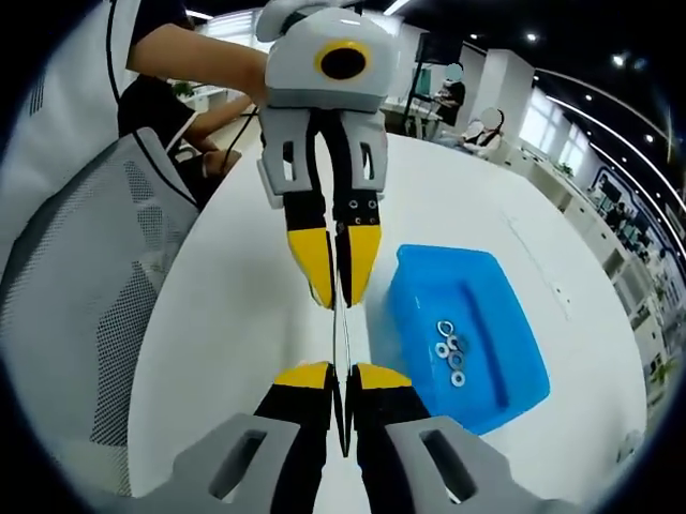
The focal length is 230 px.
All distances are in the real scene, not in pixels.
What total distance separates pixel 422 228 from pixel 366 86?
0.246 m

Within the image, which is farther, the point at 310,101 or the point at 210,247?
the point at 210,247

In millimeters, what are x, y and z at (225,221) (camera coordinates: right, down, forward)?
(-159, -55, 269)

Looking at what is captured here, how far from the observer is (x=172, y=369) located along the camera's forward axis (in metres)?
0.134

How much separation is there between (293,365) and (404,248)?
0.453ft

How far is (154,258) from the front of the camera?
0.719 ft

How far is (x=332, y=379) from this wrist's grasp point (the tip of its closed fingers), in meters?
0.032

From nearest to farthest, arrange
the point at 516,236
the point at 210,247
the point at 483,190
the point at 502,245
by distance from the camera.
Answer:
the point at 210,247, the point at 502,245, the point at 516,236, the point at 483,190

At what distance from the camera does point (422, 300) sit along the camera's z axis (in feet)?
0.739

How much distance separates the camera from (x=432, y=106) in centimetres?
171.9

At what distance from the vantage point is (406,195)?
38.4 cm

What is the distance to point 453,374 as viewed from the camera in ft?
0.557

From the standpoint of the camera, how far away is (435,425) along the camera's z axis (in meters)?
0.052

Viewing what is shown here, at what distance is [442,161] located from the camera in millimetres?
594

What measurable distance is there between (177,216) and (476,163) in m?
0.913

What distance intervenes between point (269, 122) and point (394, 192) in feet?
1.001

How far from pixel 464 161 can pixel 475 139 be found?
172.2 centimetres

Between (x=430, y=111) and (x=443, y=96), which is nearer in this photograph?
(x=443, y=96)

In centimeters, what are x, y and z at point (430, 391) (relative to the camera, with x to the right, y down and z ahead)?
(5.9, 9.0, 13.2)

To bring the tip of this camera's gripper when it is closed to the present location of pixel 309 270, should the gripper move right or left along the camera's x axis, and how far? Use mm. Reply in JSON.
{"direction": "left", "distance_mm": 23}

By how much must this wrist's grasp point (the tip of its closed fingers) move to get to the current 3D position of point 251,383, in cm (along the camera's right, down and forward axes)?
(-7.7, 3.2, 2.1)

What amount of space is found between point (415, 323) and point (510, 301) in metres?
0.114

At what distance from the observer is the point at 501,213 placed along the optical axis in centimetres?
42.5

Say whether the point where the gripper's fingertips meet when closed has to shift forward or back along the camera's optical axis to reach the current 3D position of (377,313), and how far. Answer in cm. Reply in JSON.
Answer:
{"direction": "forward", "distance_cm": 8.6}

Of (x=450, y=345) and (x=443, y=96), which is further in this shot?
(x=443, y=96)

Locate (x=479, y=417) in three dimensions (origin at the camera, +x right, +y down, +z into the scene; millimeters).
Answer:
(120, 138, 140)

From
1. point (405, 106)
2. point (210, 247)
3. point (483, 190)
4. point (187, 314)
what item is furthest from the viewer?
point (405, 106)
